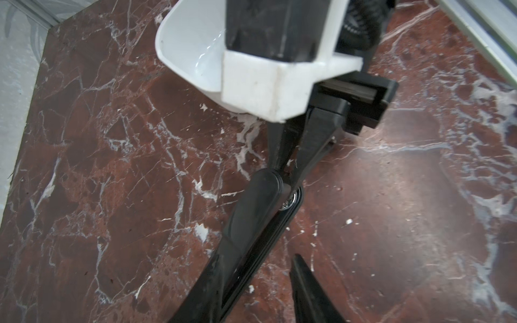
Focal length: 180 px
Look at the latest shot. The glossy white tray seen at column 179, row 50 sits 26.7 centimetres from the gripper's fingertips.
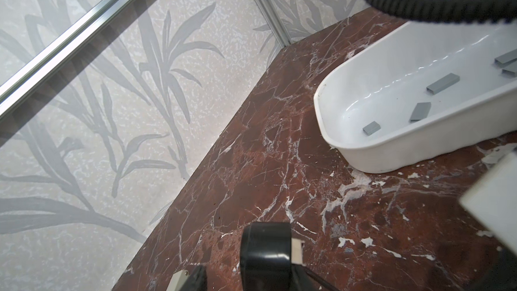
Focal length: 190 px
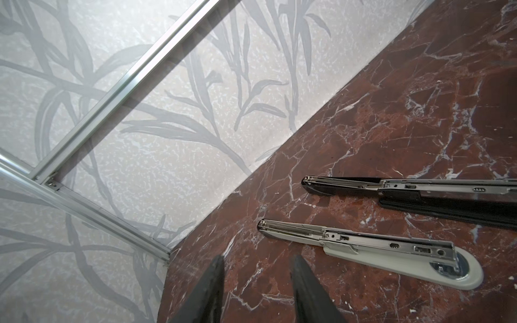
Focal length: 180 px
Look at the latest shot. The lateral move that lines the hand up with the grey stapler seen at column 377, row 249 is 14.4 centimetres to the right.
